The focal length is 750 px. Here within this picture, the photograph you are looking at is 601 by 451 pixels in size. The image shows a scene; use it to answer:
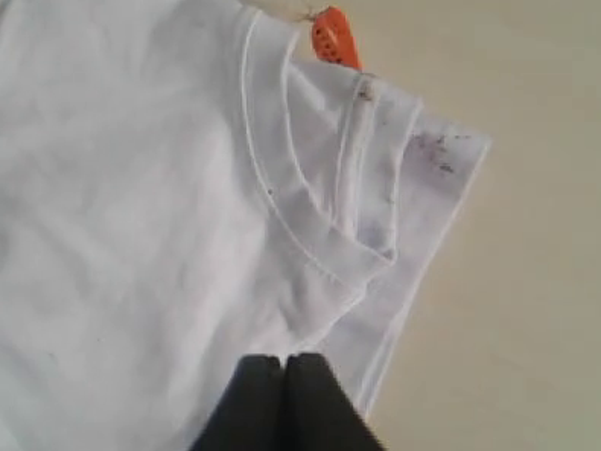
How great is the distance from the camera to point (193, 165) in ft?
1.022

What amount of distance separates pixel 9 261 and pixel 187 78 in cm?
10.4

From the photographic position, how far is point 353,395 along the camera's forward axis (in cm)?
31.3

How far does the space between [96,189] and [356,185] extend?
10.7cm

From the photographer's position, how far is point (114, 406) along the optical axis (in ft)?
0.966

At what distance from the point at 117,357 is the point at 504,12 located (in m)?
0.241

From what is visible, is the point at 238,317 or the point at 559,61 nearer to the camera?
the point at 238,317

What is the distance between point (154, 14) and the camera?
319mm

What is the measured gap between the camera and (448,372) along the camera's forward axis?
31.9 centimetres

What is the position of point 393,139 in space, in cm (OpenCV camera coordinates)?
(3.6, -3.4, 29.5)

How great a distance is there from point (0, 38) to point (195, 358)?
0.519 ft

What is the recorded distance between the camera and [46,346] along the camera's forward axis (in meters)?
0.294

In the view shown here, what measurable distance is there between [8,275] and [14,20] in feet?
0.357

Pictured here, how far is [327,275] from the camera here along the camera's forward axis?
1.011 ft

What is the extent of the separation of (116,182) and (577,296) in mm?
203

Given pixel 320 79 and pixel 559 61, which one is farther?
pixel 559 61

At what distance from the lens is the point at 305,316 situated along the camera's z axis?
1.019 feet

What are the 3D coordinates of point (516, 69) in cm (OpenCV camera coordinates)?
(10.2, -7.4, 35.9)

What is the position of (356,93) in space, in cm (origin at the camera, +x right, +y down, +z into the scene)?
(2.2, -5.2, 29.4)

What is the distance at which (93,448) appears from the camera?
11.47 inches
